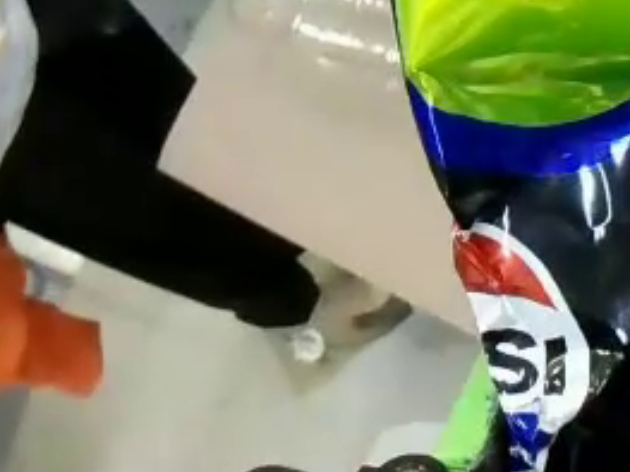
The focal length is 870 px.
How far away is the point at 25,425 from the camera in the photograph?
75.54 inches

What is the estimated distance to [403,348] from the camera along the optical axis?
1418 mm

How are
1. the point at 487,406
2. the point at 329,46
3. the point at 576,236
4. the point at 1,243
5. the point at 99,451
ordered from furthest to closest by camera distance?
the point at 99,451
the point at 1,243
the point at 329,46
the point at 487,406
the point at 576,236

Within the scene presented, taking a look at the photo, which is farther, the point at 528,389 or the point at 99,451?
the point at 99,451

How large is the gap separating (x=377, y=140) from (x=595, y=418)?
51.2 cm

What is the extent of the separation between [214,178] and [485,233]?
0.589 m

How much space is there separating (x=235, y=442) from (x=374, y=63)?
3.621ft

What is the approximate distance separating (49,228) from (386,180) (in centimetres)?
46.4

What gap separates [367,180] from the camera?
0.608m

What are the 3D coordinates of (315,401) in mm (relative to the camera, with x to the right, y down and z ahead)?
(-6, 288, 1503)

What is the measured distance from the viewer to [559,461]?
4.43 inches

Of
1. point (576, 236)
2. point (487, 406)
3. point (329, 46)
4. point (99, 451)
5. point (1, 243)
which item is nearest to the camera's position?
point (576, 236)

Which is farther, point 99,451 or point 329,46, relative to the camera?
point 99,451

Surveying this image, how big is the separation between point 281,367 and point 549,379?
57.84 inches

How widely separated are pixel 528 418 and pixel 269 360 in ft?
4.877

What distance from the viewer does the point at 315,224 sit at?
0.622 m

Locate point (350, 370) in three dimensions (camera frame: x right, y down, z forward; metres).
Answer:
(0.057, 0.228, 1.471)

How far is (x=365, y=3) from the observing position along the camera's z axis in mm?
653

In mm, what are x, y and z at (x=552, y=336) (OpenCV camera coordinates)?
(29, 13, 107)

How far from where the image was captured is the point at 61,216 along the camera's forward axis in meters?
0.904

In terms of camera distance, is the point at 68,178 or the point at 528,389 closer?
the point at 528,389

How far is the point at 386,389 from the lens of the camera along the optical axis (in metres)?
1.421

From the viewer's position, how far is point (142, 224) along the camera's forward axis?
38.60 inches
